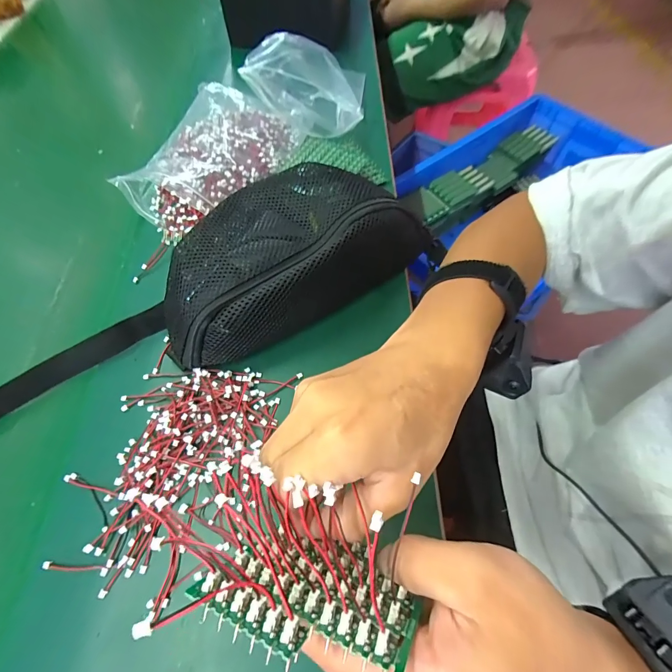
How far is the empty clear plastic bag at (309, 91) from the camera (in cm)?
42.5
